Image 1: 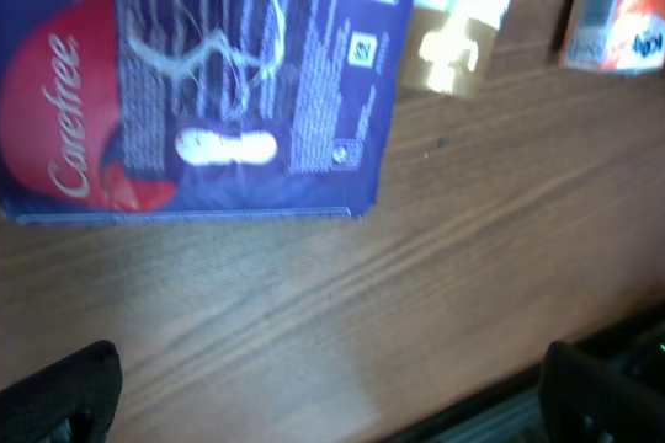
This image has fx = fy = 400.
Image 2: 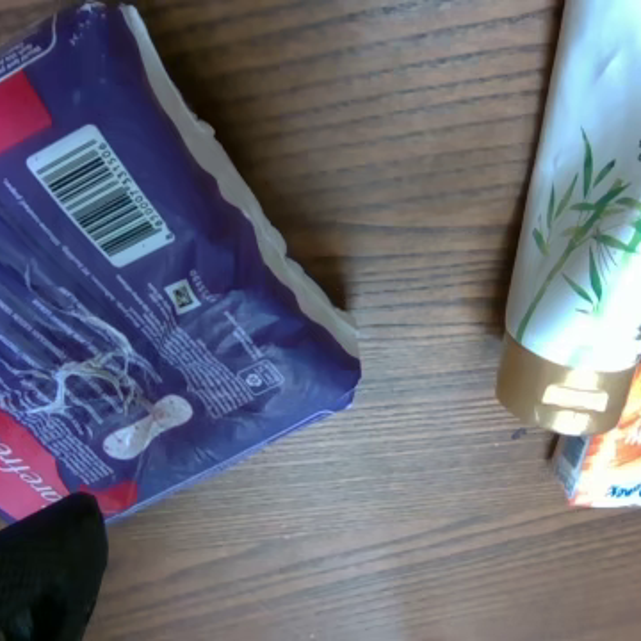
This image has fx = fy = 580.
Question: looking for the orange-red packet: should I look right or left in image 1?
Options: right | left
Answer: right

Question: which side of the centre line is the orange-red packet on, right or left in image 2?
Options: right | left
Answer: right

